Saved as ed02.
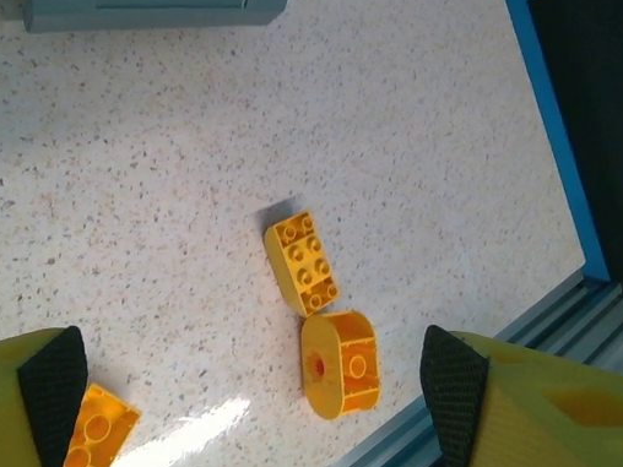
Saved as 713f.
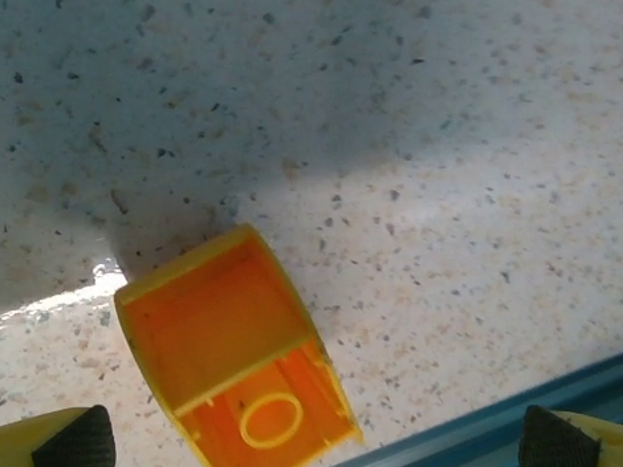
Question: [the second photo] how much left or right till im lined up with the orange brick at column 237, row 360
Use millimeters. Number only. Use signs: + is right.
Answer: -15

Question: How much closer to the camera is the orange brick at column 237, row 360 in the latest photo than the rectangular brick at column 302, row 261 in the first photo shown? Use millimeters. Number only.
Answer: 213

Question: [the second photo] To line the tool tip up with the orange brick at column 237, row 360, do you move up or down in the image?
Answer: up

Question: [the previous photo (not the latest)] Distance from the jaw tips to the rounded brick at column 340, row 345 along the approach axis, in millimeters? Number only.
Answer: 143

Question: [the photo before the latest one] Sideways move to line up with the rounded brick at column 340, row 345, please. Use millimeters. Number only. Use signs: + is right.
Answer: 52

